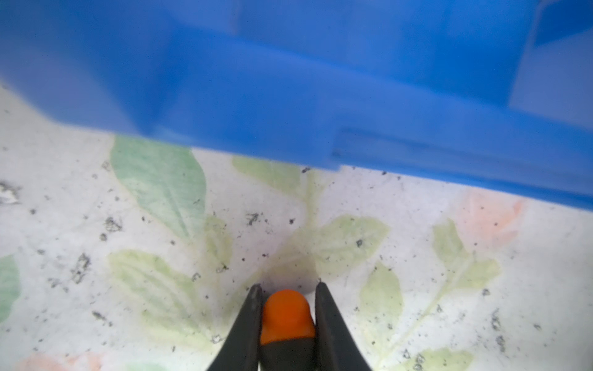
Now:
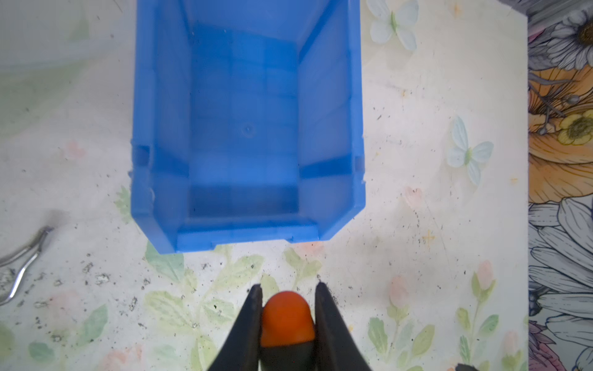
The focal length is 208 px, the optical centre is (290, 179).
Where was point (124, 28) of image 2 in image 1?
out of view
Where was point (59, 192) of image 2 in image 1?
out of view
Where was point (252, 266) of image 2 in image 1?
[359, 243]
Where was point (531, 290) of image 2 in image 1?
out of view
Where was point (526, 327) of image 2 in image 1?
out of view
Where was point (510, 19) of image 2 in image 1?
out of view
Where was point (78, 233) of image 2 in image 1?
out of view
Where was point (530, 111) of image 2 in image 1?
out of view
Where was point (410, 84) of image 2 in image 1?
out of view
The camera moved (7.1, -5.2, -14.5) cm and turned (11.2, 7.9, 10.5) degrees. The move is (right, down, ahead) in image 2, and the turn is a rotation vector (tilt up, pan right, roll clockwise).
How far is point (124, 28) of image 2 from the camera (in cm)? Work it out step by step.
Match in image 1: out of view, so can't triangulate
Depth by eye: about 21.5 cm
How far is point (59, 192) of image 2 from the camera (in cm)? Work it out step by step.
Match in image 1: out of view, so can't triangulate
Depth by eye: about 19.4 cm
